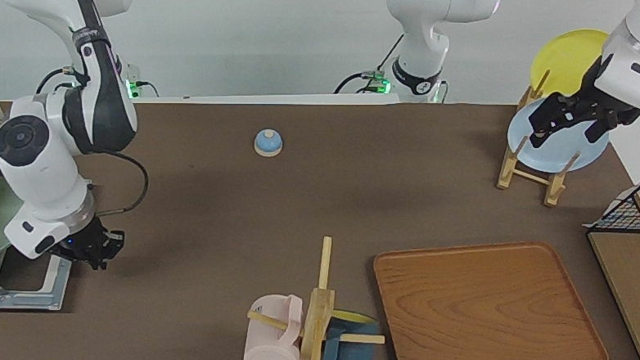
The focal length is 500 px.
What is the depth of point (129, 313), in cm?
92.3
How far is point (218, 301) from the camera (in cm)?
94.1
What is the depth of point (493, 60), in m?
1.946
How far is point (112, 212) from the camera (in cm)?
105.1
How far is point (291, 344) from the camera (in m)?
0.679
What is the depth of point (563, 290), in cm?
96.2
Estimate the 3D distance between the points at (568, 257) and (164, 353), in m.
0.810
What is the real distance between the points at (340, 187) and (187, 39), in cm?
100.6
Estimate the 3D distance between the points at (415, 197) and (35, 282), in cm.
78.8
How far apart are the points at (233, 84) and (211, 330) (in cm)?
130.4
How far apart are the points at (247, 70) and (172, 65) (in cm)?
28.9
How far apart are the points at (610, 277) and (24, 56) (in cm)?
189.1
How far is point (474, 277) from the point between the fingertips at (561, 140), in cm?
31.4
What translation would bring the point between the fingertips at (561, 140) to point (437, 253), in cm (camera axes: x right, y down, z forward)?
-11.0, 19.6, 22.2
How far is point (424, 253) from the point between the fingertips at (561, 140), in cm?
32.6
